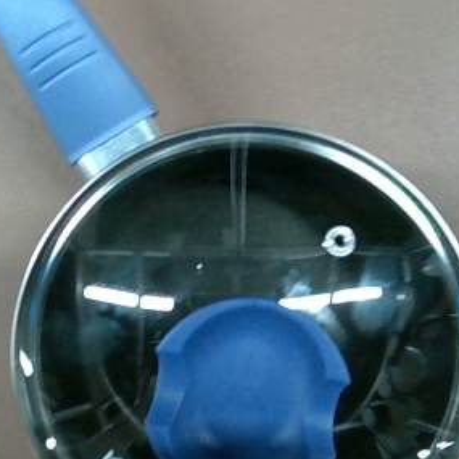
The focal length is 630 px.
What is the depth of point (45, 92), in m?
0.222
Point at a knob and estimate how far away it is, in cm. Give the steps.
Location: (247, 398)
Opposite edges: (156, 383), (333, 418)
Apparent size = √((333 - 156)² + (418 - 383)²) = 180 px
Actual size ≈ 5.3 cm
Depth = focal length × actual size / apparent size = 630 × 5.3 / 180 = 18.6 cm
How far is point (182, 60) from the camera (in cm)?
30.3
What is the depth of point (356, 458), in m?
0.232
